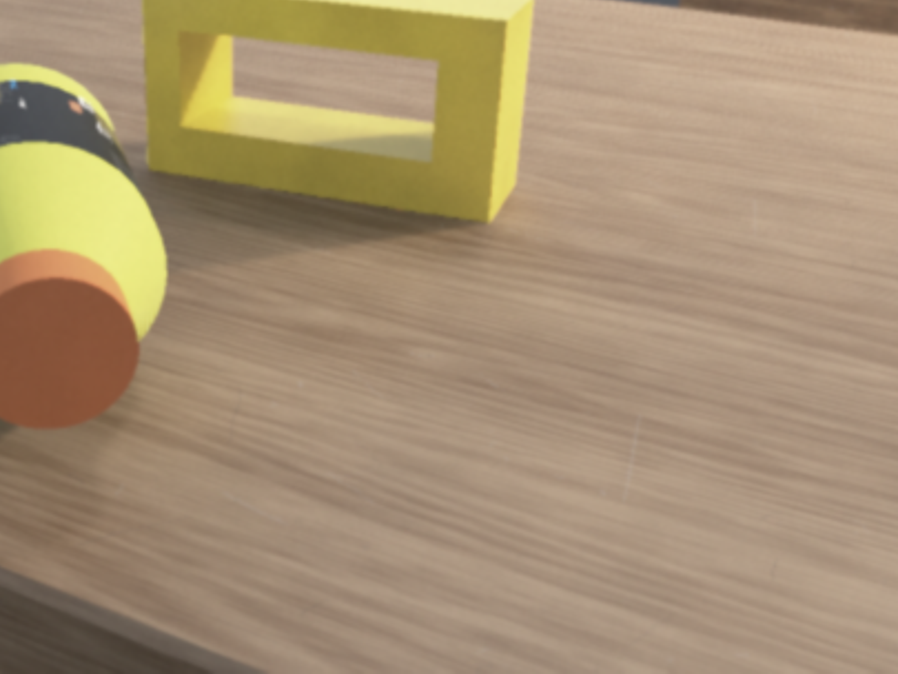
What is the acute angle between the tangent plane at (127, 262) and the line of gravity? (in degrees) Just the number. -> 22
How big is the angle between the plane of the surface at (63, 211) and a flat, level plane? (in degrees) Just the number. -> 33
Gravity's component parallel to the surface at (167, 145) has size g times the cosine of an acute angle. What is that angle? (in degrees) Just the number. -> 0
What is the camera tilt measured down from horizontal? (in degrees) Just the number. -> 27
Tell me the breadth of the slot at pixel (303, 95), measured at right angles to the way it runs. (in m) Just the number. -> 0.030
